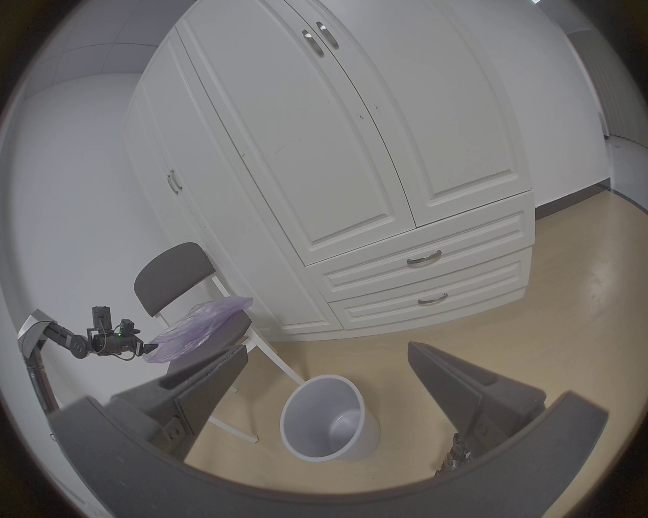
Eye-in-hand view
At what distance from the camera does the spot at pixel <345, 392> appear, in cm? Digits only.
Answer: 43.5
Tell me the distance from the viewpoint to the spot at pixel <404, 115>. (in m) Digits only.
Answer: 0.328
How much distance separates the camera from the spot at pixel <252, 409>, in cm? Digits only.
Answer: 64.2
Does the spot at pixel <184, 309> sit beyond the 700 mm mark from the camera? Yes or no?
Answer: yes
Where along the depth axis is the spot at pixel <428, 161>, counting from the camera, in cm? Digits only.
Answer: 37.0
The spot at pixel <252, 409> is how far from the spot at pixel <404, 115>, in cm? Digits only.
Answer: 124.5
